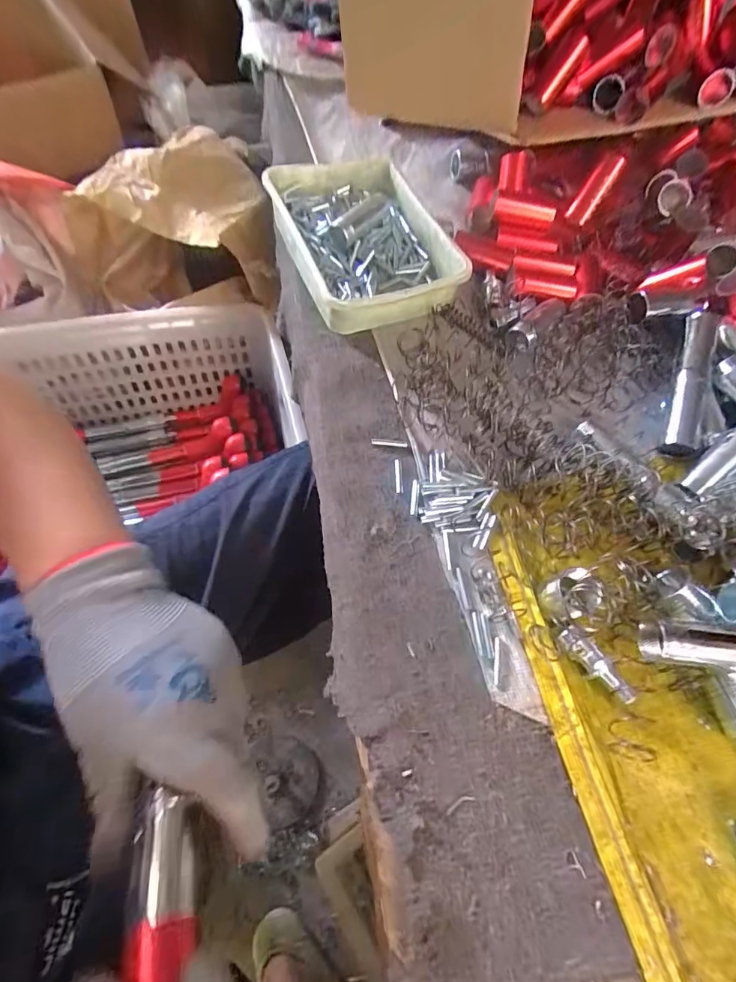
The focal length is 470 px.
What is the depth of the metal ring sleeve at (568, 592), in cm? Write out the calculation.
Opposite edges: (539, 595), (604, 595)
Actual span ≈ 4.1 cm
Apparent span = 604 - 539 = 65 px
Distance = focal length × actual span / apparent span = 470 × 4.1 / 65 = 29.6 cm
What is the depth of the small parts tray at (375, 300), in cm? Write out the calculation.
Opposite edges: (329, 164), (412, 319)
Actual span ≈ 16.8 cm
Apparent span = √((412 - 329)² + (319 - 164)²) = 176 px
Distance = focal length × actual span / apparent span = 470 × 16.8 / 176 = 44.9 cm
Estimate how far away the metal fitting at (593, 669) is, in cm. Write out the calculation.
Opposite edges: (562, 630), (634, 702)
Actual span ≈ 6.3 cm
Apparent span = √((634 - 562)² + (702 - 630)²) = 102 px
Distance = focal length × actual span / apparent span = 470 × 6.3 / 102 = 29.0 cm
